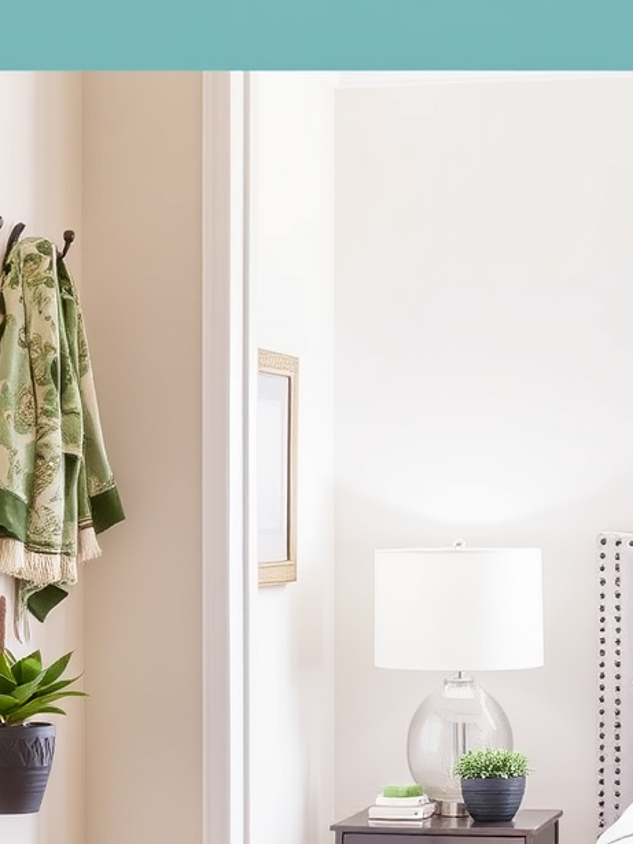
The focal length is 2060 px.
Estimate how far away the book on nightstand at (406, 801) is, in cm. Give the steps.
Edge pixels: (367, 811), (436, 811)
Actual span ≈ 17.6 cm
Apparent span = 436 − 367 = 69 px
Depth = focal length × actual span / apparent span = 2060 × 17.6 / 69 = 525.4 cm
